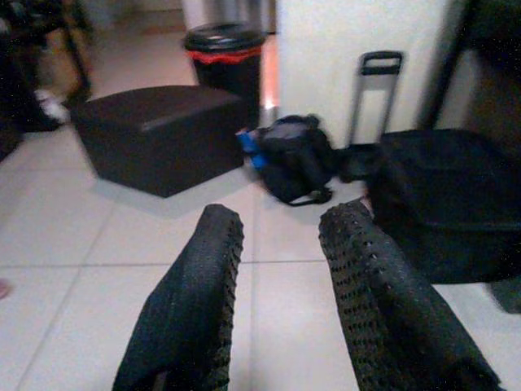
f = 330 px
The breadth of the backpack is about 238 millimetres.
